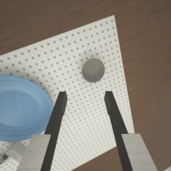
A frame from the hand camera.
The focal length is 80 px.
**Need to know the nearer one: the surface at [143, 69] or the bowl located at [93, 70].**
bowl located at [93, 70]

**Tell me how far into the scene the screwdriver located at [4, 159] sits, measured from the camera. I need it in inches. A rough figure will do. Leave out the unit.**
13

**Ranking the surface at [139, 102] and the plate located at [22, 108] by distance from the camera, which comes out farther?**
surface at [139, 102]

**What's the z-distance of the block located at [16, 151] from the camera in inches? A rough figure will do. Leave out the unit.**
12

